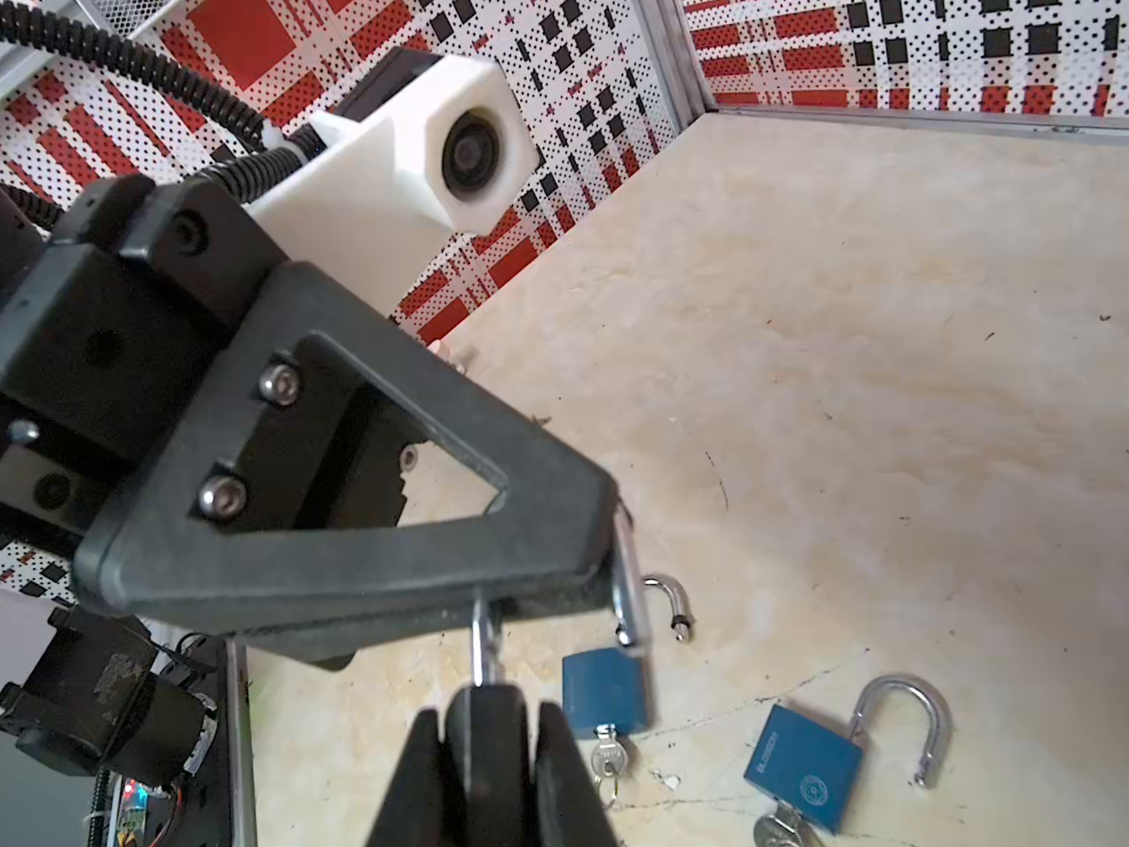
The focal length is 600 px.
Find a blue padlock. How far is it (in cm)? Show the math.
Pixel: (803, 767)
Edges: (788, 802), (825, 727)
Apparent span = sqrt((825 - 788)**2 + (802 - 727)**2) = 84 px
Real span ~ 3.4 cm
Depth = focal length * real span / apparent span = 600 * 3.4 / 84 = 24.3 cm
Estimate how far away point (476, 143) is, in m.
0.15
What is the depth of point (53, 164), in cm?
55.3
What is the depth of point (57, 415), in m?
0.10
